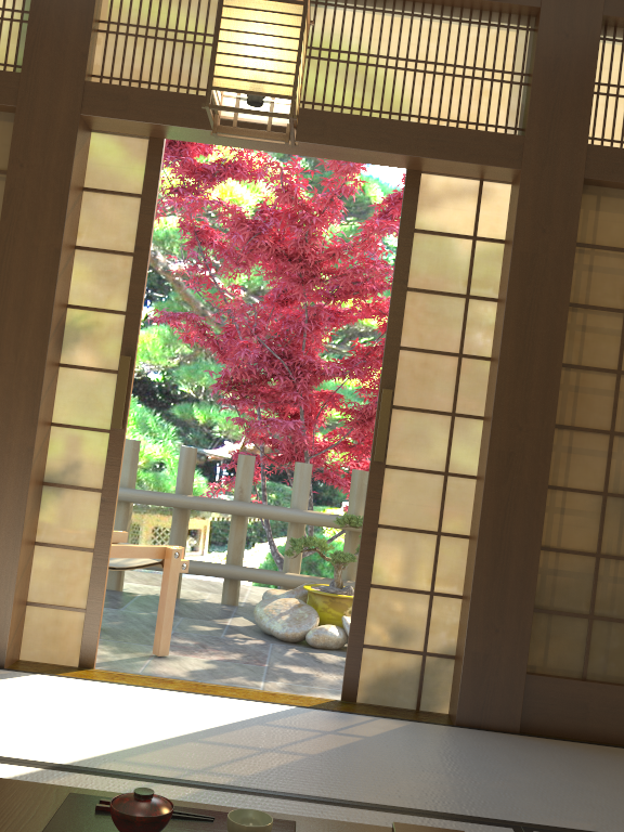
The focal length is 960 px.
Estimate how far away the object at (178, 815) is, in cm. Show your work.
Edge pixels: (95, 808), (214, 817)
Actual size ≈ 20.3 cm
Size in the image = √((214 − 95)² + (817 − 808)²) = 119 px
Depth = focal length × actual size ÷ size in the image = 960 × 20.3 ÷ 119 = 163.8 cm
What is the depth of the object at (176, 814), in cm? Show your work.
Edge pixels: (95, 808), (213, 816)
Actual size ≈ 20.3 cm
Size in the image = √((213 − 95)² + (816 − 808)²) = 118 px
Depth = focal length × actual size ÷ size in the image = 960 × 20.3 ÷ 118 = 165.2 cm
